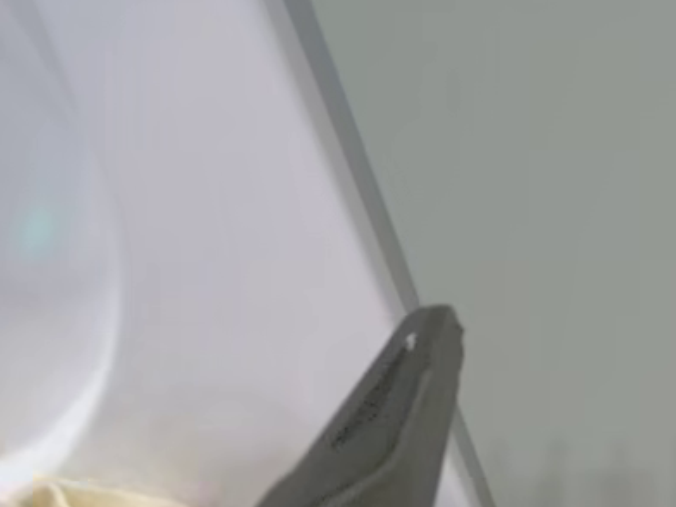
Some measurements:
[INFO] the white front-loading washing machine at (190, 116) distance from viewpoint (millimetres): 275
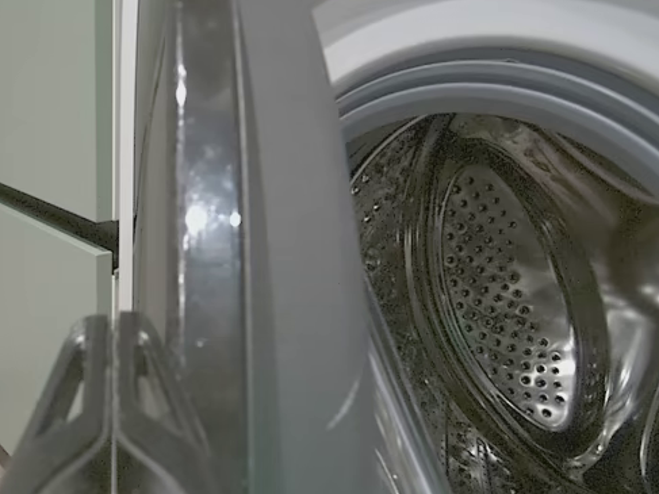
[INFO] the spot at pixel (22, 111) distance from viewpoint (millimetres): 581
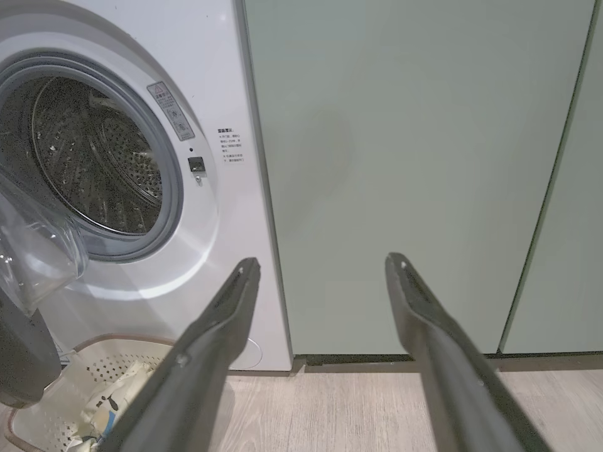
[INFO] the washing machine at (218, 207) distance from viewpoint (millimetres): 487
